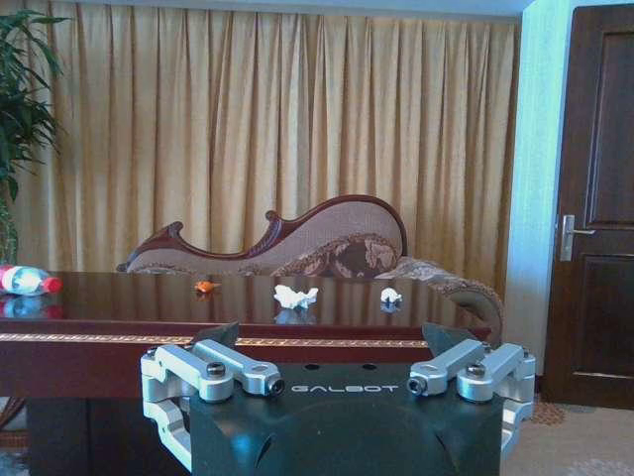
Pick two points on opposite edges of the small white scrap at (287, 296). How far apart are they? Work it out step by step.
Physical size ≈ 8.6 cm
Opposite edges: (273, 295), (315, 299)
Size in the image = √((315 - 273)² + (299 - 295)²) = 42 px
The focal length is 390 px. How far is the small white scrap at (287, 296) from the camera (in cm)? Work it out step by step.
Distance from the camera = focal length × physical size / size in the image = 390 × 8.6 / 42 = 79.9 cm
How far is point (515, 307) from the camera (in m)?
2.404
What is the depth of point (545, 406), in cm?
201.9
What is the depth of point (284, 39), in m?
2.719
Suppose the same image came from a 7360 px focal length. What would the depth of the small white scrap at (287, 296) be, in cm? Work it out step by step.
Distance from the camera = focal length × physical size / size in the image = 7360 × 8.6 / 42 = 1507.0 cm
